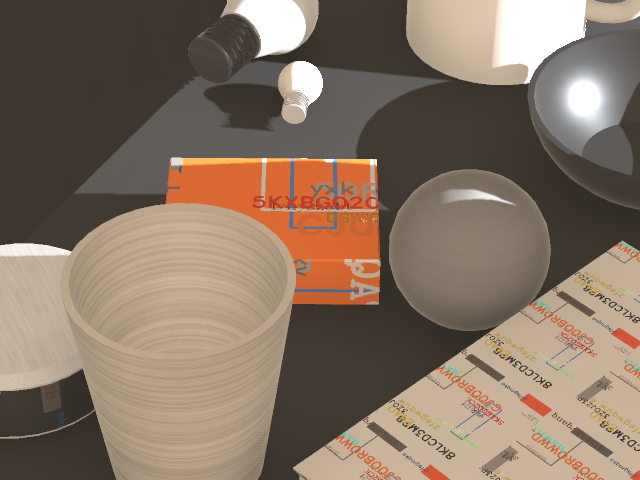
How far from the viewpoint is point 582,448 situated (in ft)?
2.237

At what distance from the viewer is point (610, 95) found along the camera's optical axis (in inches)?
34.57

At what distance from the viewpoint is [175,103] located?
35.14 inches

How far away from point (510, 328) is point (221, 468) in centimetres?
13.4

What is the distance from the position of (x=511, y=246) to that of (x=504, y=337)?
0.119 ft

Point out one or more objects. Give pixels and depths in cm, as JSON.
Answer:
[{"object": "bulb", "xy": [298, 89], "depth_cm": 87.4}, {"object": "cup", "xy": [181, 307], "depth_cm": 70.7}]

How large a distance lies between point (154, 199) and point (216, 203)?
52 millimetres

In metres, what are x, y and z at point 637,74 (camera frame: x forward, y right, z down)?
(0.880, 0.152, -0.079)

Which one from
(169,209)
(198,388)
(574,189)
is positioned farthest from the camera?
(574,189)

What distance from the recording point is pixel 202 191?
80.0cm

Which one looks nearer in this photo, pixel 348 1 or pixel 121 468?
pixel 121 468

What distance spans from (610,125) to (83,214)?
0.830 ft

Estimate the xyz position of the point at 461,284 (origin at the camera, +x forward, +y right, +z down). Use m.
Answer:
(0.730, 0.056, 0.018)

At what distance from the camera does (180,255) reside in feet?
2.278

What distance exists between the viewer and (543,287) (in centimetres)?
79.3

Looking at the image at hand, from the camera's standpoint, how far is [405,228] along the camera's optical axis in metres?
0.743

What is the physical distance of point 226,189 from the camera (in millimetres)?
802
